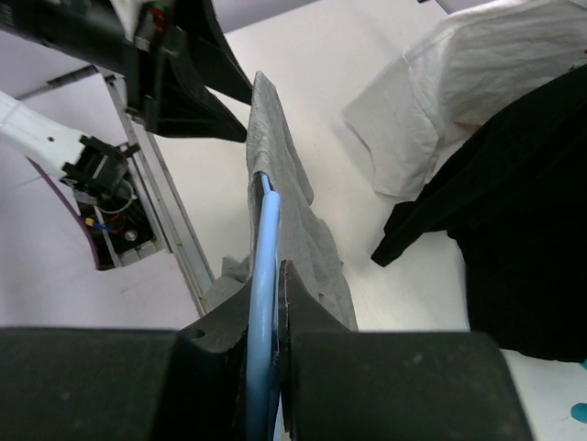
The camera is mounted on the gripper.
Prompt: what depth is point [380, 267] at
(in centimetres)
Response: About 59.3 centimetres.

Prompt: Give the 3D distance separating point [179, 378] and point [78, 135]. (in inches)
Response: About 21.8 inches.

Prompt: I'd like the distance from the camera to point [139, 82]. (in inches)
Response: About 10.0 inches.

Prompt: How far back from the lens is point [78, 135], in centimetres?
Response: About 48.8 centimetres.

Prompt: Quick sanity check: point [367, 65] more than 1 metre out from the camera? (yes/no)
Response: No.

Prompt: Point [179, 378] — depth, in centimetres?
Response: About 3.4 centimetres.

